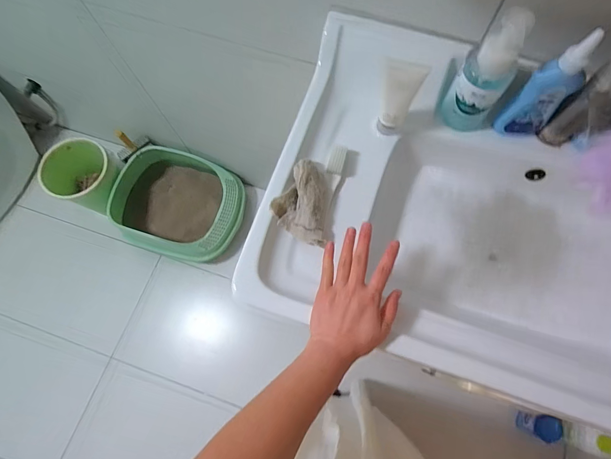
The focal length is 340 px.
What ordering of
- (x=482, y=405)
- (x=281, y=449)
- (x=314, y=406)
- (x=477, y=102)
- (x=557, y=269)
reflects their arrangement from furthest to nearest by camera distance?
(x=482, y=405) → (x=557, y=269) → (x=477, y=102) → (x=314, y=406) → (x=281, y=449)

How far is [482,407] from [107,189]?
149.6 cm

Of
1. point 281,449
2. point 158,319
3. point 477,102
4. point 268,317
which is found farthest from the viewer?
point 268,317

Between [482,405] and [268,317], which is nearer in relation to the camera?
[482,405]

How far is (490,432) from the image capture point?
1.155m

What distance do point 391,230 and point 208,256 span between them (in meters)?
0.894

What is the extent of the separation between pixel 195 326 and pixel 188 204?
1.602 ft

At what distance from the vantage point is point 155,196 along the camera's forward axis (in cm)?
134.7

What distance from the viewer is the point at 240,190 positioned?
1343mm

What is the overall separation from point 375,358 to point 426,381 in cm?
20.3

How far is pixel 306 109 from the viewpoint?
552 millimetres

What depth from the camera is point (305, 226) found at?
495mm

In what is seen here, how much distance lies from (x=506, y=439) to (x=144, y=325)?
1.348m

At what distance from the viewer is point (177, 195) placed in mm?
1374

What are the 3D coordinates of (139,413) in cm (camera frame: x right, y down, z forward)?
(-61.1, 68.0, 130.8)

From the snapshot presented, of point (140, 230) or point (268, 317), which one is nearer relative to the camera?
point (140, 230)

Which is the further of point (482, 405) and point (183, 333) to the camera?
point (183, 333)

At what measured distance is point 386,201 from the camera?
0.553 metres

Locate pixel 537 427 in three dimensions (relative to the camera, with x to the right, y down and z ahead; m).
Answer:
(0.760, 0.647, 1.083)

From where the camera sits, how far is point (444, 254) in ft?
1.899

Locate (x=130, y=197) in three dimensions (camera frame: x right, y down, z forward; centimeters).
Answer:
(-62.8, -11.5, 128.0)

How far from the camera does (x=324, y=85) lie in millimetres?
555

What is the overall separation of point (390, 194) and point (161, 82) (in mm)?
873
